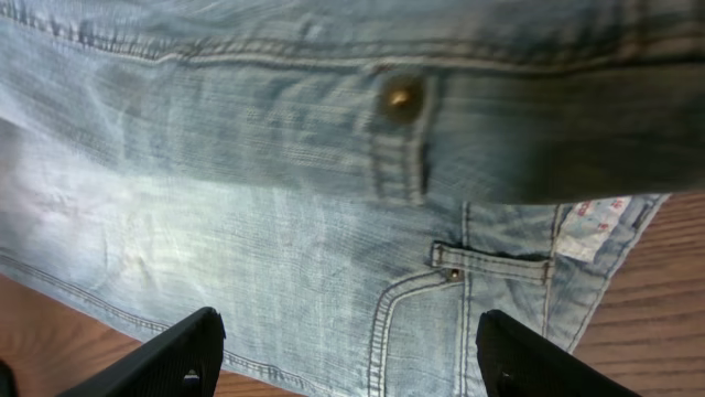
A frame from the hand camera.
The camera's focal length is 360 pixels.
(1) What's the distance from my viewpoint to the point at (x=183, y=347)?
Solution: Looks like 0.074 m.
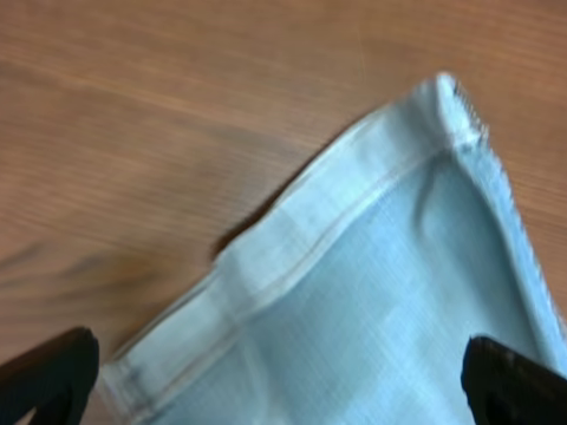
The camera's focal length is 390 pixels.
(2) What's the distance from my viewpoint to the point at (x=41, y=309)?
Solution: Looks like 0.204 m.
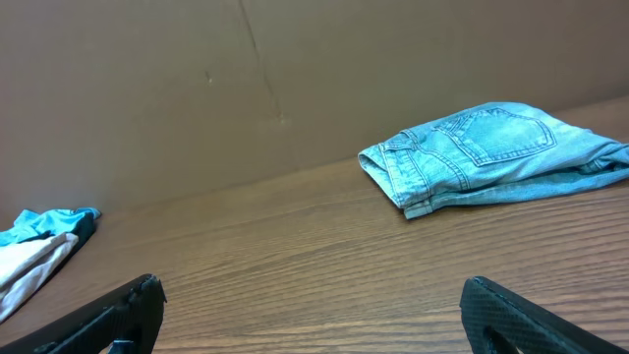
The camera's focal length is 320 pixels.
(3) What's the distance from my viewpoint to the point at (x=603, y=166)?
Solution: Looks like 0.365 m.
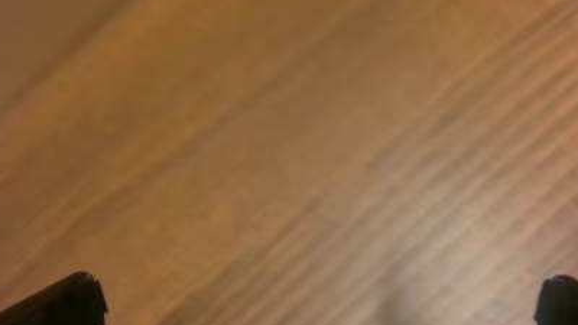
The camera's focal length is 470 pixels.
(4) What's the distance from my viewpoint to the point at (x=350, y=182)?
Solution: Looks like 0.264 m.
